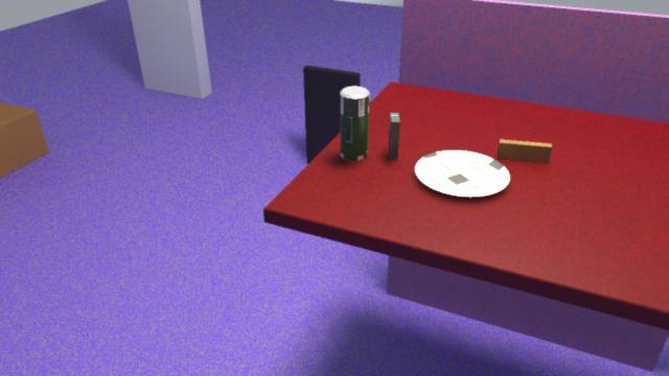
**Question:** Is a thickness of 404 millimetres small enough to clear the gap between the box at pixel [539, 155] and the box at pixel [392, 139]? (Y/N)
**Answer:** N

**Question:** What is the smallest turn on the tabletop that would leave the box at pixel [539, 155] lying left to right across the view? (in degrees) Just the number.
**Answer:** 12

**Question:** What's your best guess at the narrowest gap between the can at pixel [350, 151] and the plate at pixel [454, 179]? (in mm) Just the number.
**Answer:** 98

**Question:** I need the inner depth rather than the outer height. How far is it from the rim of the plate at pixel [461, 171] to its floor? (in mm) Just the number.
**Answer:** 9

